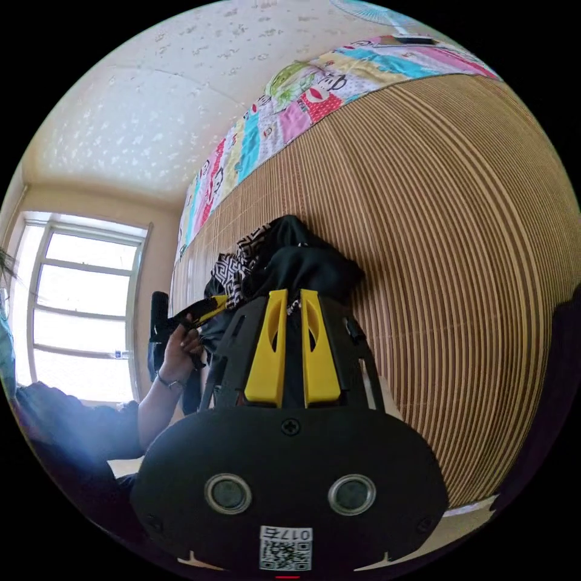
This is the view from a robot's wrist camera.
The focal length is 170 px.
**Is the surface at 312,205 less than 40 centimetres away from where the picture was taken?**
yes

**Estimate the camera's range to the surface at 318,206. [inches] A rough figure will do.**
9 inches

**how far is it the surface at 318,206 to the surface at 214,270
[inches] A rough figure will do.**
12 inches

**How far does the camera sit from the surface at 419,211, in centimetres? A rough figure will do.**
14 centimetres

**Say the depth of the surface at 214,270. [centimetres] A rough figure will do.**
40 centimetres

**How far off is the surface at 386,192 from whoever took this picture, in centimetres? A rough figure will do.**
17 centimetres

